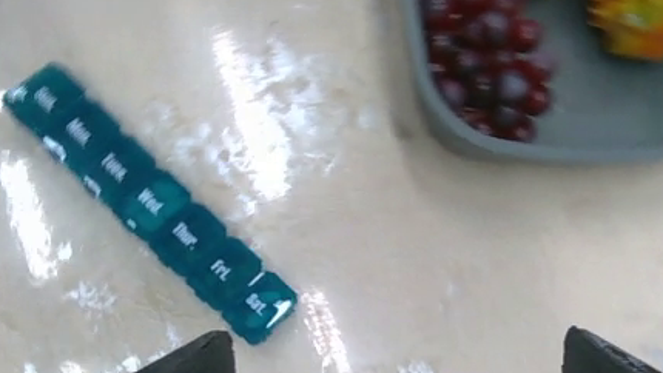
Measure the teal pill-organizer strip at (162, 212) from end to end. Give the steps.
Actual span ~ 20.1 cm
Edges: (25, 80), (278, 324)
Span in the image = sqrt((278 - 25)**2 + (324 - 80)**2) = 351 px
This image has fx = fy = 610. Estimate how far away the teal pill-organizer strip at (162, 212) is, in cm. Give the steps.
Distance = focal length * actual span / span in the image = 610 * 20.1 / 351 = 34.9 cm
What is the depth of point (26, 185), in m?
0.358
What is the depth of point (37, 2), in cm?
37.7
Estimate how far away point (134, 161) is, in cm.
35.2
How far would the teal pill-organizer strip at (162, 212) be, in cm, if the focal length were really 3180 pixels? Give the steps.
Distance = focal length * actual span / span in the image = 3180 * 20.1 / 351 = 182.1 cm
